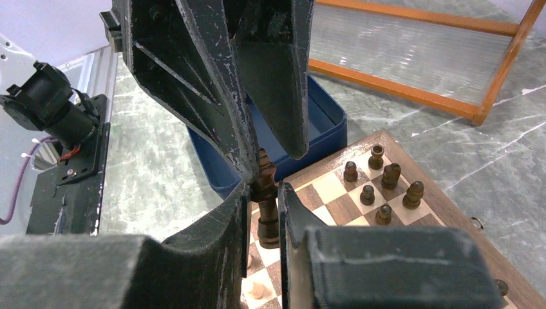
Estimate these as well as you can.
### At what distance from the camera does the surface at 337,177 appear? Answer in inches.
Maybe 12.9 inches.

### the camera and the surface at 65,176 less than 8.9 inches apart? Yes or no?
No.

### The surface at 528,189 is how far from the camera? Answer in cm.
It's about 29.8 centimetres away.

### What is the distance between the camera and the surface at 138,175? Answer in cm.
It's about 43.4 centimetres away.

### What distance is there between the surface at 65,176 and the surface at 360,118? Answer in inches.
Approximately 18.8 inches.

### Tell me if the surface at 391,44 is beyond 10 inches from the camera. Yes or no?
Yes.

